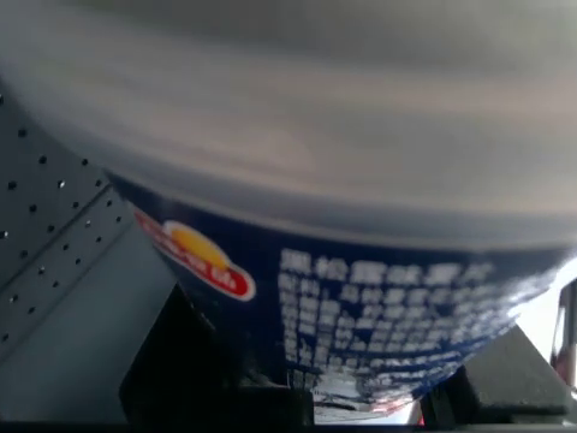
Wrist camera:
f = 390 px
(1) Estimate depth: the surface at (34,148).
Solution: 25.3 centimetres.
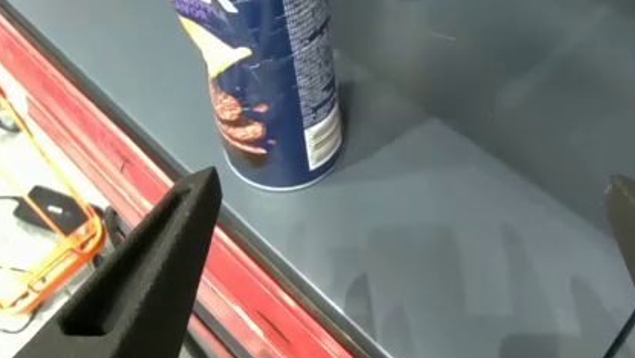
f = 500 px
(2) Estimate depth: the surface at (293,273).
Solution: 24.4 centimetres.
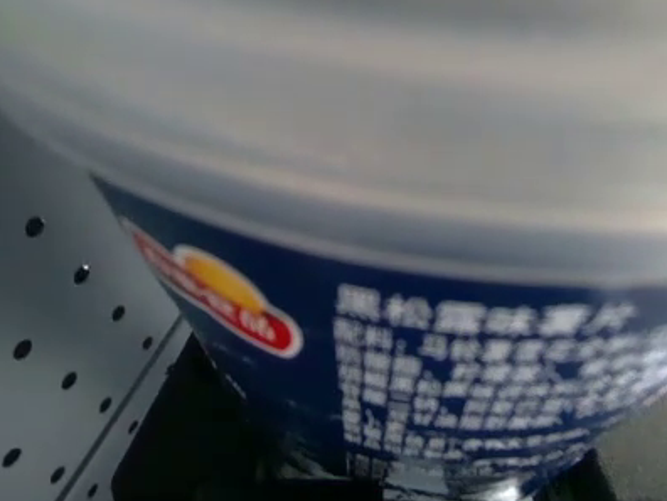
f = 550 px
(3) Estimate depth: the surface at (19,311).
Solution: 14.5 centimetres.
